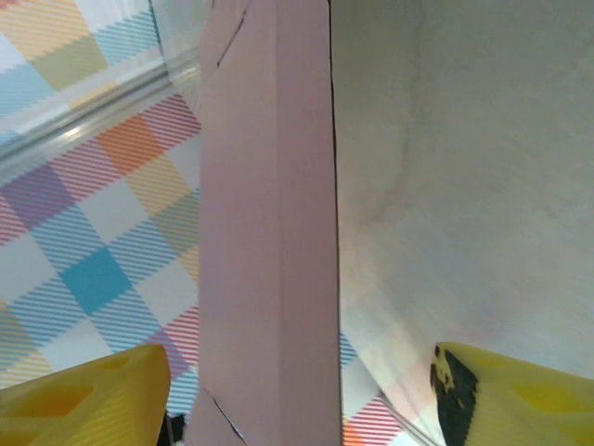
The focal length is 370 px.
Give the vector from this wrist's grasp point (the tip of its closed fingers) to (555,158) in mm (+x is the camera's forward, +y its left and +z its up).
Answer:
(36, -92, 59)

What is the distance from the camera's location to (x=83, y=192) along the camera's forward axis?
0.632m

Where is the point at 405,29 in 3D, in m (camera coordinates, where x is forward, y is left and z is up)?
(0.151, -0.047, 0.081)

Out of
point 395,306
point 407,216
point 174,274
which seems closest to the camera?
point 407,216

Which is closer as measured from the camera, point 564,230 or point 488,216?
point 564,230

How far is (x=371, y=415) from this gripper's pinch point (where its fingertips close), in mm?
712

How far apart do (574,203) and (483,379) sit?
3.93 inches

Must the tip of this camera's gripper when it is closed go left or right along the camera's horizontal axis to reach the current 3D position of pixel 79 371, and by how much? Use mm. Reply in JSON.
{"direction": "left", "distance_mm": 46}

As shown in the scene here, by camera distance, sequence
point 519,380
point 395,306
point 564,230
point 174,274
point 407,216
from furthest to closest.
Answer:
point 174,274, point 395,306, point 407,216, point 564,230, point 519,380

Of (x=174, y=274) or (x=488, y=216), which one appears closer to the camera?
(x=488, y=216)

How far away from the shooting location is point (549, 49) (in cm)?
11.0

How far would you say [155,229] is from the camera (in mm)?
651

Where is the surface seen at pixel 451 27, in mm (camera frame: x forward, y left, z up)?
(133, -59, 73)

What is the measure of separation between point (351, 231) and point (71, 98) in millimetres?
526

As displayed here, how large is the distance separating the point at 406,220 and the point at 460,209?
0.173 feet

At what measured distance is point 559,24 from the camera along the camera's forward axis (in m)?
0.105

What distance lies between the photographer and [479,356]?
81 mm

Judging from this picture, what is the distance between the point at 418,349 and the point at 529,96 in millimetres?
297

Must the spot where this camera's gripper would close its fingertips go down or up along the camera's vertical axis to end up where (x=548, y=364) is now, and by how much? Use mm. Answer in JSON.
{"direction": "down", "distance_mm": 43}

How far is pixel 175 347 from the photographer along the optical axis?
0.635 meters

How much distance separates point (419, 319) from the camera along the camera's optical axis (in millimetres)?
318

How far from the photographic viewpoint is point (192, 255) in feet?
2.164

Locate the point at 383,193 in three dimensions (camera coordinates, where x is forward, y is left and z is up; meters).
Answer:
(0.245, -0.061, 0.021)

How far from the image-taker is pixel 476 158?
15.9 cm

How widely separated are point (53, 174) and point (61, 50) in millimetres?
228

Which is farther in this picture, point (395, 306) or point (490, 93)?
point (395, 306)

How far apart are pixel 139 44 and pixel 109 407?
62.3 centimetres
